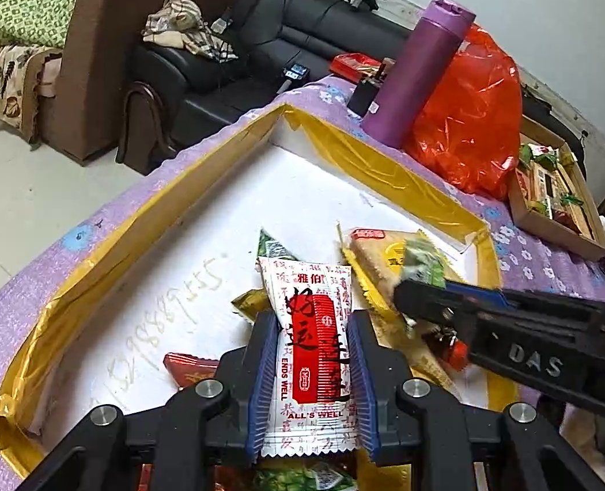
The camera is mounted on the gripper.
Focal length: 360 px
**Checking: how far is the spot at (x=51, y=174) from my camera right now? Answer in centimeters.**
116.1 centimeters

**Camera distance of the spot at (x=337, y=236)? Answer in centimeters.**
27.3 centimeters

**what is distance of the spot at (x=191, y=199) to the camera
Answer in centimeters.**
21.4 centimeters

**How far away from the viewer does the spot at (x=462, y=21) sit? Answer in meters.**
0.345 meters

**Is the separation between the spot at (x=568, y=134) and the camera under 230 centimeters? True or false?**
true

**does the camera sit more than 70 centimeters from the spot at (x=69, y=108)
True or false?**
true

